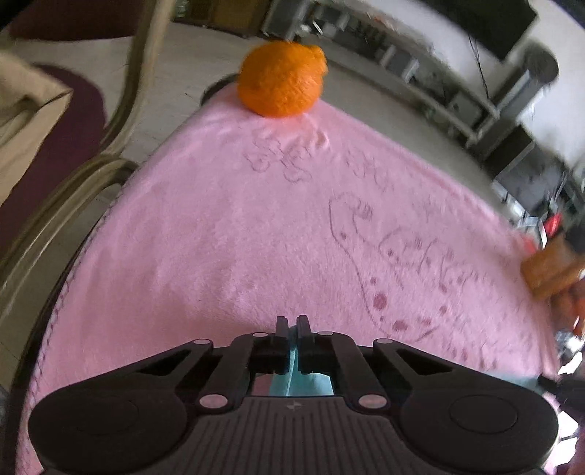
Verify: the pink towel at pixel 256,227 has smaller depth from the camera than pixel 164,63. yes
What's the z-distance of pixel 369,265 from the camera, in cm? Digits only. 22.1
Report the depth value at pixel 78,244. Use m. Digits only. 0.148
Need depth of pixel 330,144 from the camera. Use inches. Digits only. 11.6
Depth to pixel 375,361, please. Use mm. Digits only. 87
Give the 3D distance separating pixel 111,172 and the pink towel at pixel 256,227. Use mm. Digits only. 132
